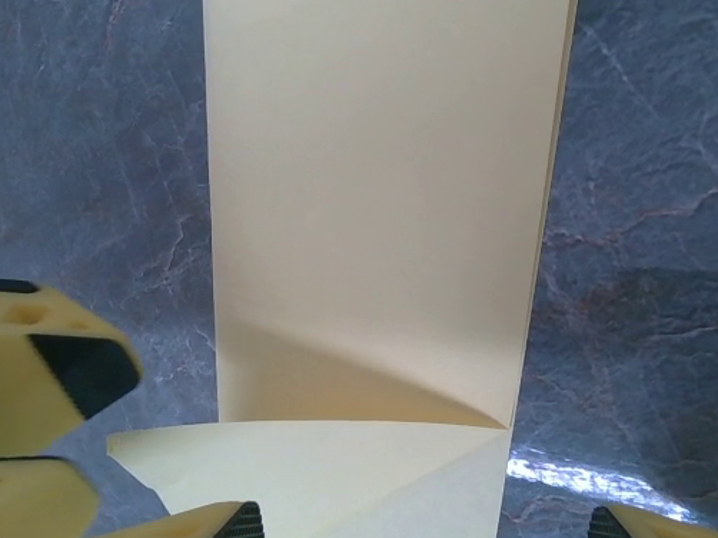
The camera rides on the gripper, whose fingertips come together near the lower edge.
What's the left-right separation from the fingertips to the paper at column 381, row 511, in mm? Left by 11 millimetres
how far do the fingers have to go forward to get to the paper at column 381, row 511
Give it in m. 0.040 metres
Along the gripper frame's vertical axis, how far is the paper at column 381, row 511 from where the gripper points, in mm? Down by 37 millimetres
